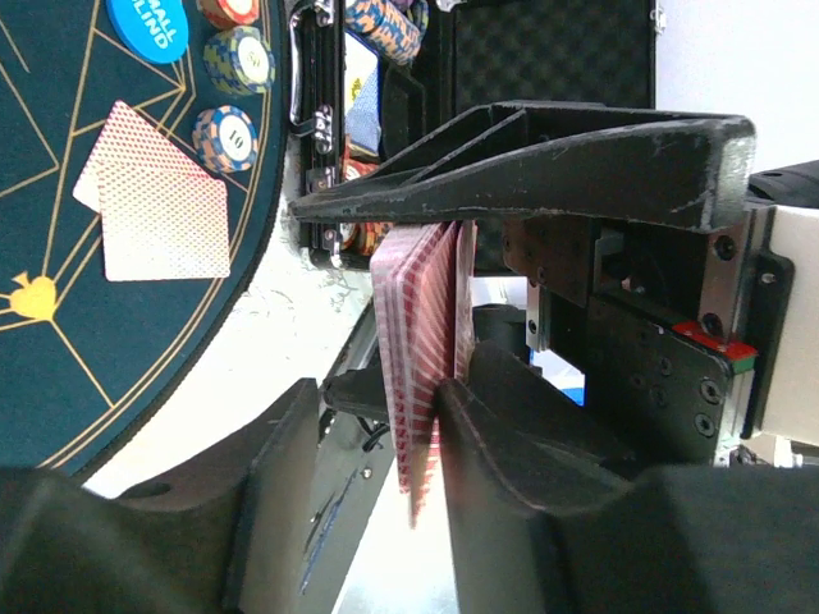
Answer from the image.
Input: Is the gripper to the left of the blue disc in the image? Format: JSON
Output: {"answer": false}
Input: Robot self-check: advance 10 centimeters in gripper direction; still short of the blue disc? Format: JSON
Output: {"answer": true}
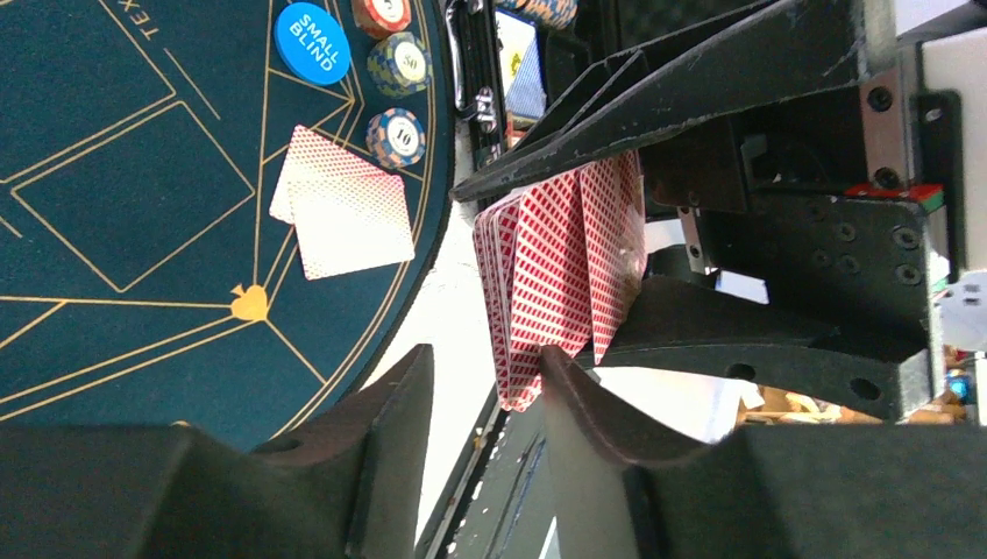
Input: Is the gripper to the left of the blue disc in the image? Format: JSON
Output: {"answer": false}
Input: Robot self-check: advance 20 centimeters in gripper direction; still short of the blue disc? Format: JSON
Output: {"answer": true}
